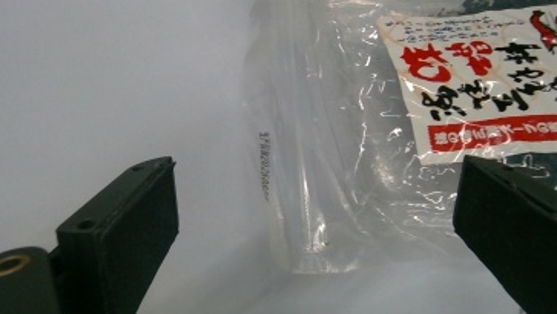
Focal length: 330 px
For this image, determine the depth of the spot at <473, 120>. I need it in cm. It's roughly 16.2 centimetres from the lens.
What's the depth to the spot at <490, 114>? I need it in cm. Depth: 16.3 centimetres.
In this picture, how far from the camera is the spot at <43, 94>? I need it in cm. It's roughly 19.3 centimetres from the lens.
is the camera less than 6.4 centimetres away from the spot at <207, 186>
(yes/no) no
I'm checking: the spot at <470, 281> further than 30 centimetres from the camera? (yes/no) no
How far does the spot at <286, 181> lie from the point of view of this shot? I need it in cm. About 16.2 centimetres.
